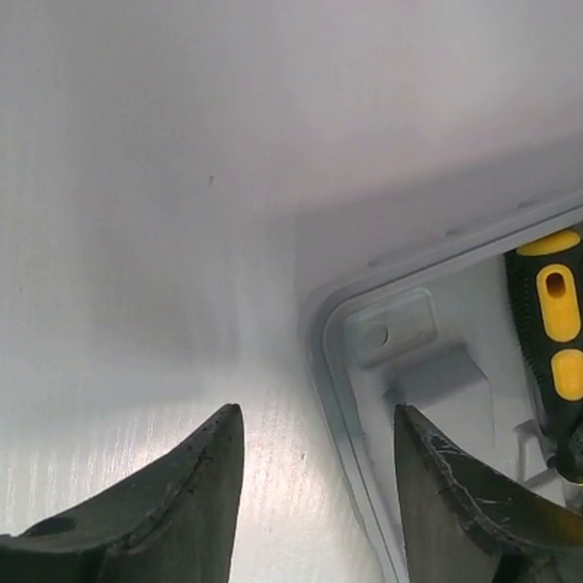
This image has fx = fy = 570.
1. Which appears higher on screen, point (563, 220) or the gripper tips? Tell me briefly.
Point (563, 220) is higher in the camera image.
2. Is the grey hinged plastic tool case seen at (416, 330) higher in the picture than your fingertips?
Yes.
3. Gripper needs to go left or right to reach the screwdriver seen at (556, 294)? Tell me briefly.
From what I can see, right.
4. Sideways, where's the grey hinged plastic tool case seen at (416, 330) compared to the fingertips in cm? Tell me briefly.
Something like 3.0 cm right.
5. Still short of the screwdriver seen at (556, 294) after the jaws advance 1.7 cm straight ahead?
Yes
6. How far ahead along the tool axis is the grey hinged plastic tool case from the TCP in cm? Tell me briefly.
3.2 cm more.
